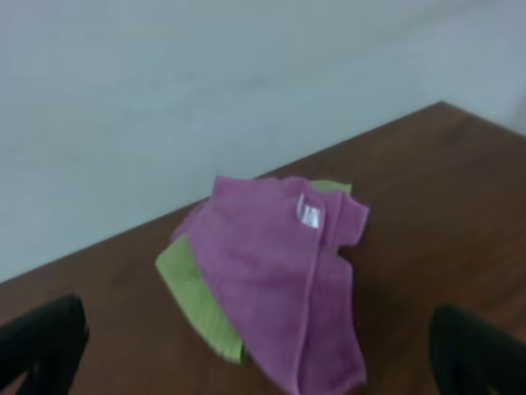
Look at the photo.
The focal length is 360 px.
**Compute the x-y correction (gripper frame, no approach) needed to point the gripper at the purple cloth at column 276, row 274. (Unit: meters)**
Right: 0.018 m, down: 0.129 m.

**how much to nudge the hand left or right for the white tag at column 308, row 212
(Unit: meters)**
Right: 0.054 m.

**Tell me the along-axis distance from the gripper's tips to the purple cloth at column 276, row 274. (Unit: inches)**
7.6 in.

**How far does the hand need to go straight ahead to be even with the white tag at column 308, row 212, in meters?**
0.265 m.

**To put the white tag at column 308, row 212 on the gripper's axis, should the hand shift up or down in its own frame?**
Down.

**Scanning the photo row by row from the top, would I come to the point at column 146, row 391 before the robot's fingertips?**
No.

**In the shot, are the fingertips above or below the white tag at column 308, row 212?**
Below.

